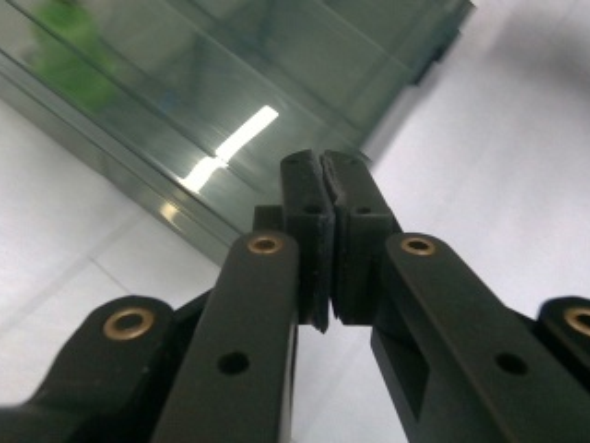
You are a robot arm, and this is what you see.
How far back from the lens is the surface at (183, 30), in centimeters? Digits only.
13.2
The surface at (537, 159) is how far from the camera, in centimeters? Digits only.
22.3
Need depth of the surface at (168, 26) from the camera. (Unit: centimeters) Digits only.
13.1
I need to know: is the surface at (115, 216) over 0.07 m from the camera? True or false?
true
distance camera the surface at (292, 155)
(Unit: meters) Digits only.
0.119
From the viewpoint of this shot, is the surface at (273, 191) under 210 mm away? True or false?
true
